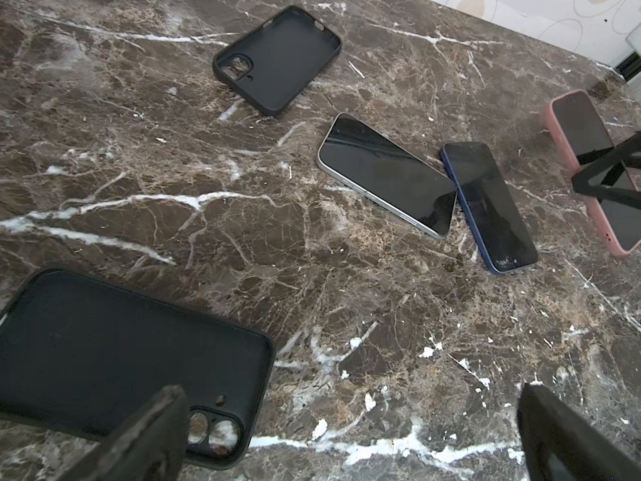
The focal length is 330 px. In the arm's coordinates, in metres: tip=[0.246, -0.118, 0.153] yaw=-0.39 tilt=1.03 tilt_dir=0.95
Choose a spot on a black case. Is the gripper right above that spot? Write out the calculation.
Black case: pixel (82, 347)
Spot straight below the gripper: (268, 420)
Gap right in the image ≈ -0.110 m
Gap up in the image ≈ 0.035 m
Image right, in the arm's axes = (cos(yaw), sin(yaw)) = (cos(-0.39), sin(-0.39)) = (0.925, -0.380)
Image up, in the arm's axes = (-sin(yaw), cos(yaw)) = (0.380, 0.925)
Move = gap right * image right + gap up * image up = -0.110 * (0.925, -0.380) + 0.035 * (0.380, 0.925) = (-0.088, 0.074) m
New position = tip + move = (0.246, -0.118) + (-0.088, 0.074) = (0.158, -0.044) m
Distance to move = sqrt((-0.088)^2 + 0.074^2) = 0.115 m
Lined up (within 0.02 m)? 0.115 >= 0.02, so no
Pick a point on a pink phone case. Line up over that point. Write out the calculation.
Pink phone case: pixel (561, 136)
Spot straight below the gripper: (268, 420)
Gap right in the image ≈ 0.256 m
Gap up in the image ≈ 0.236 m
Image right, in the arm's axes = (cos(yaw), sin(yaw)) = (cos(-0.39), sin(-0.39)) = (0.925, -0.380)
Image up, in the arm's axes = (-sin(yaw), cos(yaw)) = (0.380, 0.925)
Move = gap right * image right + gap up * image up = 0.256 * (0.925, -0.380) + 0.236 * (0.380, 0.925) = (0.326, 0.121) m
New position = tip + move = (0.246, -0.118) + (0.326, 0.121) = (0.572, 0.003) m
Distance to move = sqrt(0.326^2 + 0.121^2) = 0.348 m
Lined up before moving (within 0.02 m)? 0.348 >= 0.02, so no
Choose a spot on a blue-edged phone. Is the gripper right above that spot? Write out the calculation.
Blue-edged phone: pixel (505, 244)
Spot straight below the gripper: (268, 420)
Gap right in the image ≈ 0.222 m
Gap up in the image ≈ 0.147 m
Image right, in the arm's axes = (cos(yaw), sin(yaw)) = (cos(-0.39), sin(-0.39)) = (0.925, -0.380)
Image up, in the arm's axes = (-sin(yaw), cos(yaw)) = (0.380, 0.925)
Move = gap right * image right + gap up * image up = 0.222 * (0.925, -0.380) + 0.147 * (0.380, 0.925) = (0.261, 0.052) m
New position = tip + move = (0.246, -0.118) + (0.261, 0.052) = (0.507, -0.066) m
Distance to move = sqrt(0.261^2 + 0.052^2) = 0.266 m
Lined up (within 0.02 m)? 0.266 >= 0.02, so no
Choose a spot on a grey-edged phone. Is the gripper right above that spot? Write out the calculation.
Grey-edged phone: pixel (360, 157)
Spot straight below the gripper: (268, 420)
Gap right in the image ≈ 0.059 m
Gap up in the image ≈ 0.206 m
Image right, in the arm's axes = (cos(yaw), sin(yaw)) = (cos(-0.39), sin(-0.39)) = (0.925, -0.380)
Image up, in the arm's axes = (-sin(yaw), cos(yaw)) = (0.380, 0.925)
Move = gap right * image right + gap up * image up = 0.059 * (0.925, -0.380) + 0.206 * (0.380, 0.925) = (0.133, 0.168) m
New position = tip + move = (0.246, -0.118) + (0.133, 0.168) = (0.379, 0.050) m
Distance to move = sqrt(0.133^2 + 0.168^2) = 0.214 m
Lined up (within 0.02 m)? 0.214 >= 0.02, so no
